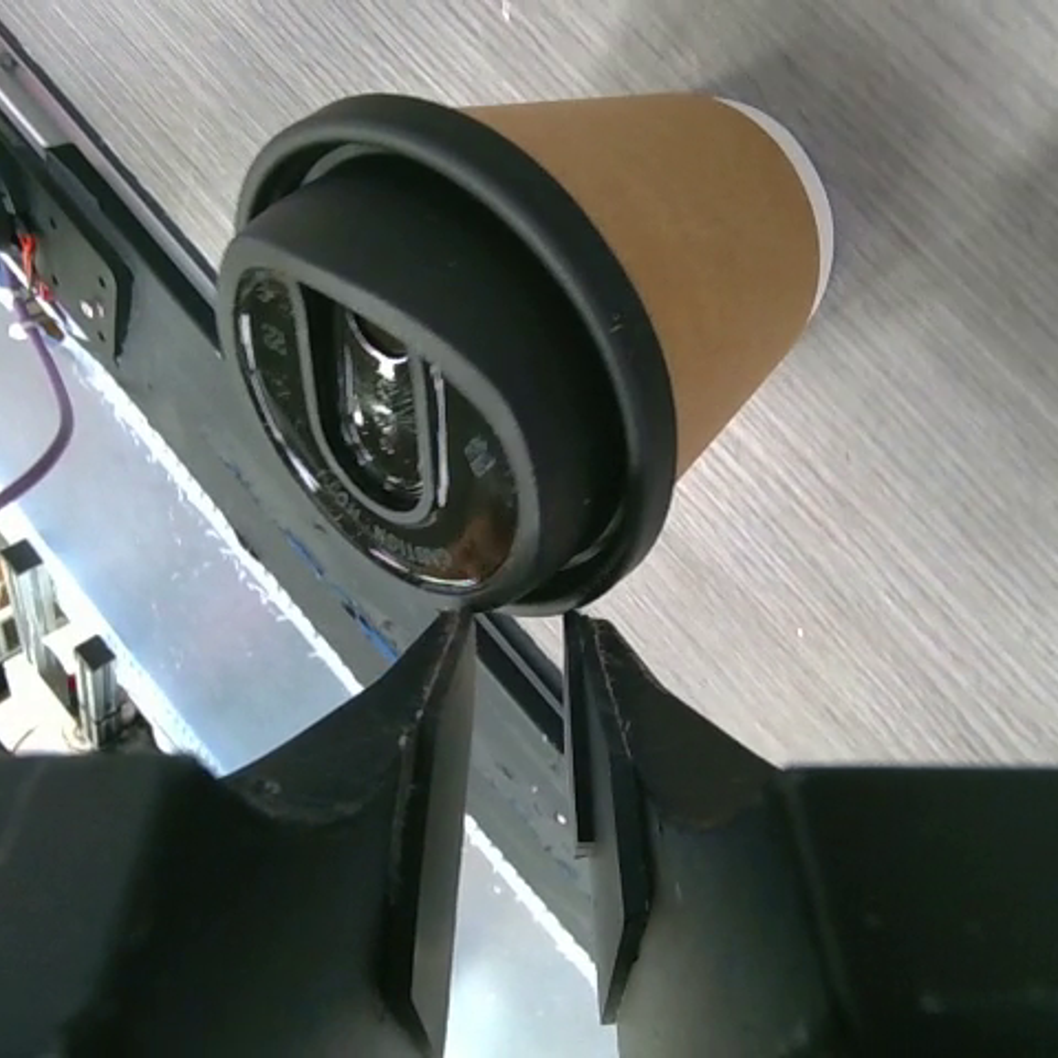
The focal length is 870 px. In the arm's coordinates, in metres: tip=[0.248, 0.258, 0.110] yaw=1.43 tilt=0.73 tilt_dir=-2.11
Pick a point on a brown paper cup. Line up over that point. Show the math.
Brown paper cup: at (702, 192)
Going straight down, the gripper lands at: (785, 424)
Gap right in the picture ≈ 0.000 m
Gap up in the picture ≈ 0.065 m
Picture right, in the arm's axes = (cos(yaw), sin(yaw)) = (cos(1.43), sin(1.43)) = (0.140, 0.990)
Picture up, in the arm's axes = (-sin(yaw), cos(yaw)) = (-0.990, 0.140)
Move = gap right × picture right + gap up × picture up = 0.000 × (0.140, 0.990) + 0.065 × (-0.990, 0.140) = (-0.064, 0.009) m
Target = tip + move = (0.248, 0.258) + (-0.064, 0.009) = (0.184, 0.267) m
Length of the move = √((-0.064)² + 0.009²) = 0.065 m
Lined up before the move (within 0.02 m)? 0.065 ≥ 0.02, so no
